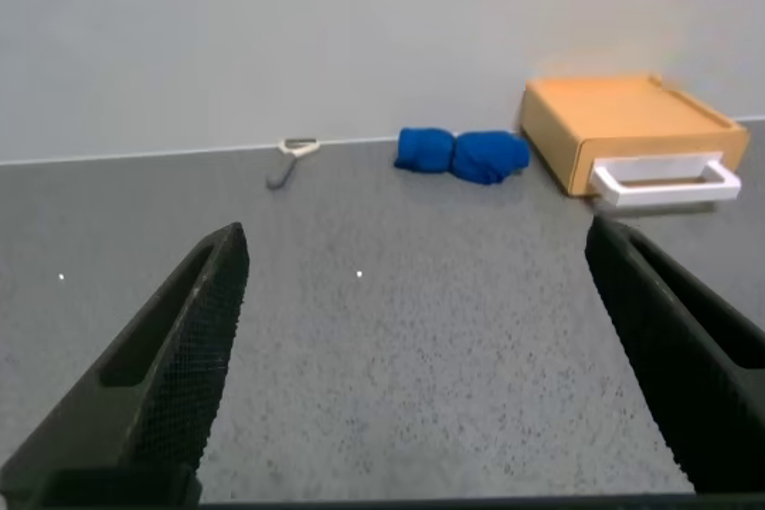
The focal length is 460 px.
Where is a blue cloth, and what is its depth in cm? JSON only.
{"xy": [492, 150], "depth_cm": 58.7}
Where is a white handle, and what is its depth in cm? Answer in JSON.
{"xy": [721, 189], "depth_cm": 48.9}
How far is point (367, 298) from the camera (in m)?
0.435
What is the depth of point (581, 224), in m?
0.517
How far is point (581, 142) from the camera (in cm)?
51.4
